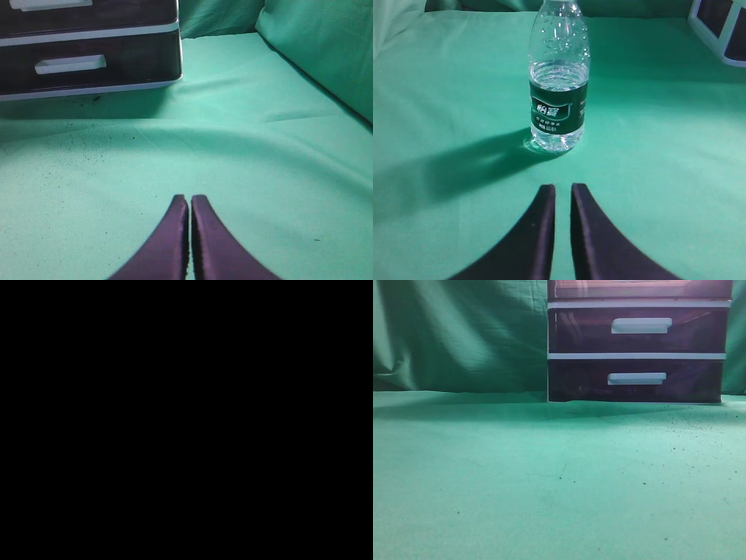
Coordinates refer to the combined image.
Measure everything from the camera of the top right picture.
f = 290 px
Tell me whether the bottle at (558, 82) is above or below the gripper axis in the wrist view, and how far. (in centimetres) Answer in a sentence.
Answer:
Moving 2.0 centimetres up aligns it.
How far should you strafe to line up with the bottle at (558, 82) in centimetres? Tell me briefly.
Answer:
Roughly 0.4 centimetres left.
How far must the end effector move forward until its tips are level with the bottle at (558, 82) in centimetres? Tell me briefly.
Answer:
16.0 centimetres.
